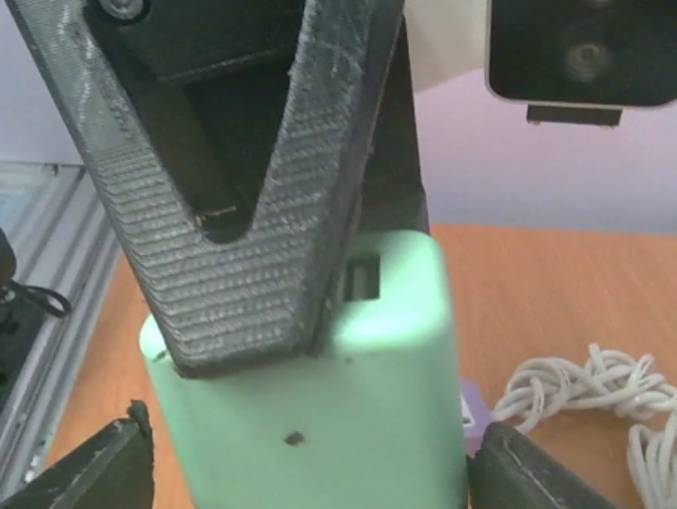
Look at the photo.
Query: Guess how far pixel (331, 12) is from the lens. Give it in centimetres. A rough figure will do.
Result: 8cm
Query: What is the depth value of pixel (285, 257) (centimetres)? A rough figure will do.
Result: 7cm
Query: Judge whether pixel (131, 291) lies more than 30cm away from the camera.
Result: yes
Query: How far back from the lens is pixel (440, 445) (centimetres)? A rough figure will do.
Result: 8cm
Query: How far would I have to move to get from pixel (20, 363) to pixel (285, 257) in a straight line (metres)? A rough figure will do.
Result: 0.44m
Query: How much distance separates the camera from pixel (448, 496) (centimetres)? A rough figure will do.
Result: 8cm
